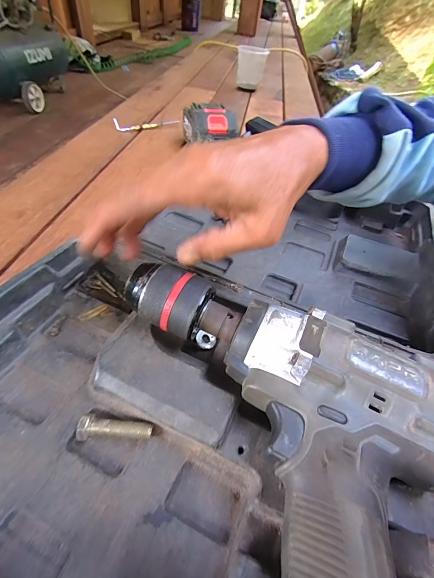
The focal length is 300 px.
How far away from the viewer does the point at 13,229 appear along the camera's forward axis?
0.327 m

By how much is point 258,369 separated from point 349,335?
0.057m

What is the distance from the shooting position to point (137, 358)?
198mm

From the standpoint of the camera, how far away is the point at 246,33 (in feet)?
5.603

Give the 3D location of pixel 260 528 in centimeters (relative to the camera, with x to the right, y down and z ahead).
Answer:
(2.3, 12.7, 15.8)

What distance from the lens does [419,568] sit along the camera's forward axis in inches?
5.23

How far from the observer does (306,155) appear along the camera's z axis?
7.14 inches

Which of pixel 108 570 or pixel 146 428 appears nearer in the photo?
pixel 108 570

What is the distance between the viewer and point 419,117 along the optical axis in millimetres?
213

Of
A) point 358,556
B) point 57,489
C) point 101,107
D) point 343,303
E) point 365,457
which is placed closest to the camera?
point 358,556

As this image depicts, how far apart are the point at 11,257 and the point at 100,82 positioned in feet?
7.286

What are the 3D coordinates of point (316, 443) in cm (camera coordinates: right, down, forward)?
(4.9, 7.6, 14.7)

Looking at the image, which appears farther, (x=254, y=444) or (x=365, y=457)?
(x=254, y=444)

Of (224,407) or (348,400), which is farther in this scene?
(224,407)

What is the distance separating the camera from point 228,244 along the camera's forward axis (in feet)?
0.606

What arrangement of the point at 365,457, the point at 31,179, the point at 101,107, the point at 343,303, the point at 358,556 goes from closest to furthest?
1. the point at 358,556
2. the point at 365,457
3. the point at 343,303
4. the point at 31,179
5. the point at 101,107

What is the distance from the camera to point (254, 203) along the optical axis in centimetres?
17.5

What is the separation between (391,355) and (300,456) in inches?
3.02

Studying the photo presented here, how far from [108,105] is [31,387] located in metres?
2.070

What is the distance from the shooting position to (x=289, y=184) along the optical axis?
177 mm

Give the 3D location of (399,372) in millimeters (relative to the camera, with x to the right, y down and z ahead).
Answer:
(99, 45, 161)

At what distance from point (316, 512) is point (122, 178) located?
1.416 feet

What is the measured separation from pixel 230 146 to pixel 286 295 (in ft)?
0.536
